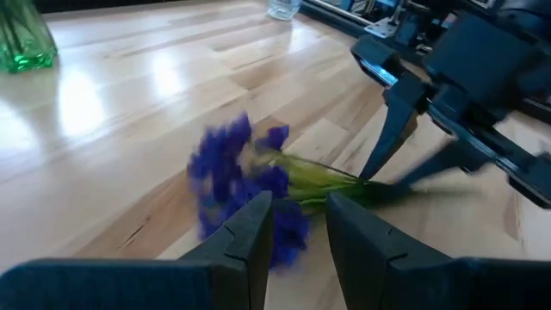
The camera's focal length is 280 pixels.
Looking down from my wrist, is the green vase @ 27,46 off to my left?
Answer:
yes
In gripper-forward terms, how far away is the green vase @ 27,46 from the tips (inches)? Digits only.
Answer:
7.3
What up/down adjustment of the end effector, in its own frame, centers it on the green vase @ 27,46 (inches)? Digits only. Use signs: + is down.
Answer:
-2.6
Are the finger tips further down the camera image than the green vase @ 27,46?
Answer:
yes
